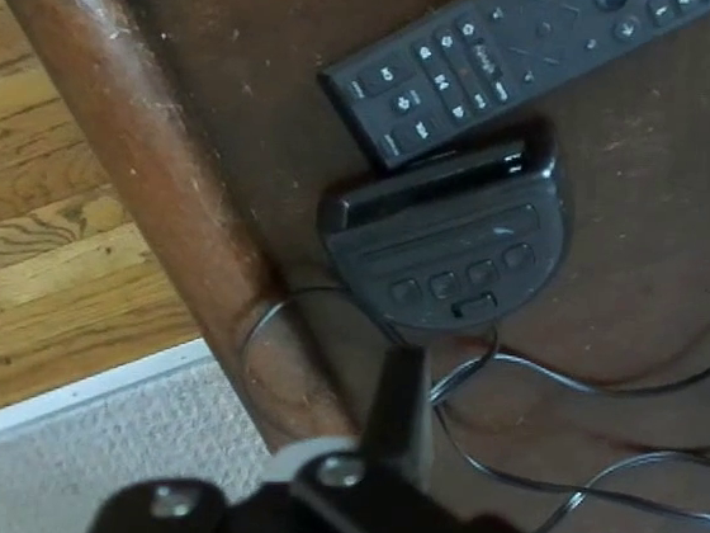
- How far is the appliance @ (445, 245) from the table @ (657, 183)?
- Approx. 9.7 centimeters.
- How far away from the viewer does the table @ (657, 183) sit?
- Approx. 37.4 centimeters.
- Give me the range from the camera to the appliance @ (445, 245).
- Approx. 35.2 centimeters.
- Using depth, how far is the spot at pixel (122, 454) from the spot at pixel (297, 51)?
- Approx. 107.9 centimeters.
- How much extra depth does the spot at pixel (83, 344) have over the spot at pixel (502, 142)?
- Approx. 90.8 centimeters.
- From the camera's point of view, is the spot at pixel (297, 51) or the spot at pixel (122, 454) farther away?
- The spot at pixel (122, 454).
